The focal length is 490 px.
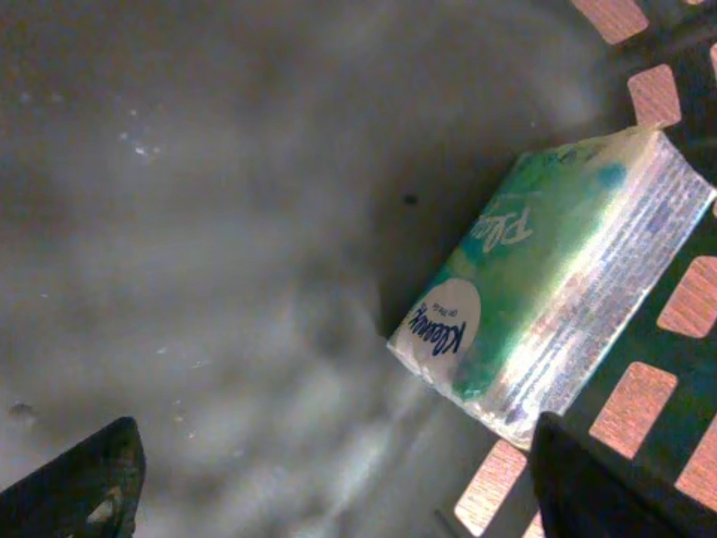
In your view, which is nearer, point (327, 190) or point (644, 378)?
point (644, 378)

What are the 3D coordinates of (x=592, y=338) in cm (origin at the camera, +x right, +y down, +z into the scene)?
(5.0, 1.5, 10.5)

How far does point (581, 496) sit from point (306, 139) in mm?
107

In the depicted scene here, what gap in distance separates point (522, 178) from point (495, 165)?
0.02 metres

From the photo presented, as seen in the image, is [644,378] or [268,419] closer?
[644,378]

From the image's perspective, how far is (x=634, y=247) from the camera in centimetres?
10.6

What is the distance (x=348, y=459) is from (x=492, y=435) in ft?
0.14

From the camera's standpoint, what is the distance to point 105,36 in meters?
0.12

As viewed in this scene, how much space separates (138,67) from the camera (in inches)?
4.93

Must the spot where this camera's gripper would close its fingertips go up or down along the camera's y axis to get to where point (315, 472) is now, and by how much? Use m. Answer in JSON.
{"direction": "down", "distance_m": 0.029}

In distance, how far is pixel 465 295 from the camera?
0.12 meters

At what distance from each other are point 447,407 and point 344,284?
0.167ft

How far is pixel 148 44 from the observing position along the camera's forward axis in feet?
0.41

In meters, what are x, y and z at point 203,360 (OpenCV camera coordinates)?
(-0.044, 0.026, 0.138)

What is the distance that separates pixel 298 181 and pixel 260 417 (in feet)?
0.23

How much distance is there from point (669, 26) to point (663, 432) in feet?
0.32

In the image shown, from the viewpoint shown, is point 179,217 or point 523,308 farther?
point 179,217

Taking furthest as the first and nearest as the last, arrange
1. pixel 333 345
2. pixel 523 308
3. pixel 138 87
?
pixel 333 345
pixel 138 87
pixel 523 308

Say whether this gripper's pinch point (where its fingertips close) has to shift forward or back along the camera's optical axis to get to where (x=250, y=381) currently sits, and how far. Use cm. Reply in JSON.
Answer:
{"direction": "forward", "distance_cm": 4.6}

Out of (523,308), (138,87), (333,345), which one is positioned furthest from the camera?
(333,345)

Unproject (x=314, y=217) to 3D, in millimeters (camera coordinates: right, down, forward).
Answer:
(-13, -15, 141)

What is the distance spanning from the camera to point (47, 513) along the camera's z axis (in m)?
0.06

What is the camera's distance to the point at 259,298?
0.14 meters

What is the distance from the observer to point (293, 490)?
148 millimetres

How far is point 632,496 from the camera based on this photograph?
65mm

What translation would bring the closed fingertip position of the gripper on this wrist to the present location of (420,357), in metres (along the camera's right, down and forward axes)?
(0.020, -0.011, 0.029)

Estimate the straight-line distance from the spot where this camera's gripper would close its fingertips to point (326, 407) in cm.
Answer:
5.4
